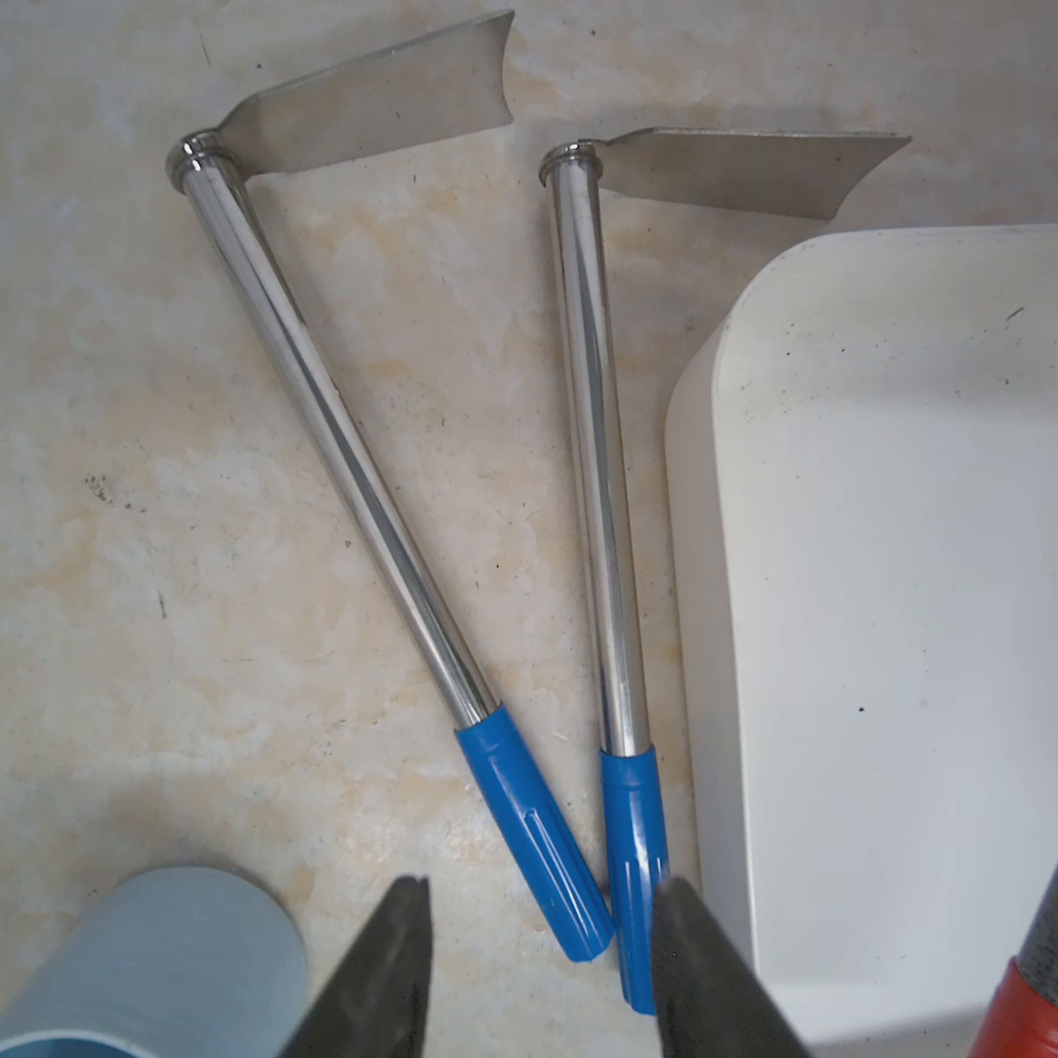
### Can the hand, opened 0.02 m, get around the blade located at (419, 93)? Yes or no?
no

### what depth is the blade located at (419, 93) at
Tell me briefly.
About 0.23 m.

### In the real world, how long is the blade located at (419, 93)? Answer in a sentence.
I'd guess 0.11 m.

